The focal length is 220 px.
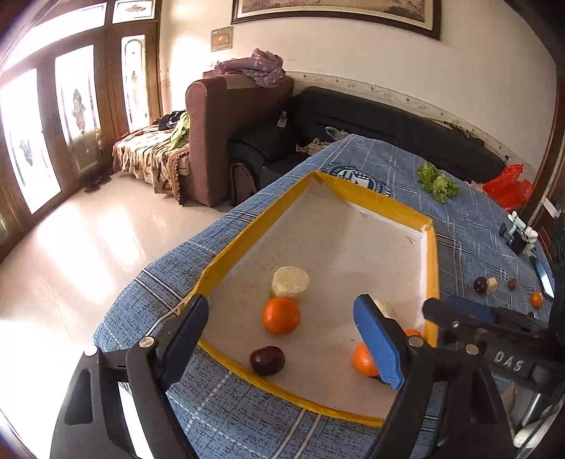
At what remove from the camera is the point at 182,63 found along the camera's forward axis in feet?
6.165

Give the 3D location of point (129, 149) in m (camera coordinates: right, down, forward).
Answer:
(-1.468, -0.846, 1.587)

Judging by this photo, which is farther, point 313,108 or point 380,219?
point 313,108

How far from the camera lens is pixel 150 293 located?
200mm

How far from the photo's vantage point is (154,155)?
4.730 ft

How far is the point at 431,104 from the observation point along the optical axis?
1138 mm

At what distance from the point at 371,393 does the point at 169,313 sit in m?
0.211

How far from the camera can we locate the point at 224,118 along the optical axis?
1.161 m

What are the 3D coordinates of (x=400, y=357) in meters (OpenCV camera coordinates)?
(0.044, 0.044, 0.062)

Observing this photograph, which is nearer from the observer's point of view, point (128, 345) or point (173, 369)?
point (173, 369)

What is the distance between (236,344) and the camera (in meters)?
0.180

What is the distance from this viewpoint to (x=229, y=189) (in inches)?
61.56

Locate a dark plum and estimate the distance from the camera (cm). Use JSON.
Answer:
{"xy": [267, 360], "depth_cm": 15.6}

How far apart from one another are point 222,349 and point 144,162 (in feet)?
6.414

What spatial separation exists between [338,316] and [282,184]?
0.857ft

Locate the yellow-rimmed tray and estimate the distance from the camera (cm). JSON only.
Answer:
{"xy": [247, 230], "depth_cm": 24.0}

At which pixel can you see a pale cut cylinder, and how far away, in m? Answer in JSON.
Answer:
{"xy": [290, 281], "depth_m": 0.206}

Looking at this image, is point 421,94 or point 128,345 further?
point 421,94

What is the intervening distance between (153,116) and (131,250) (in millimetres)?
2271

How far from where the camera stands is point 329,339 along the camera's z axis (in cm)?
19.2
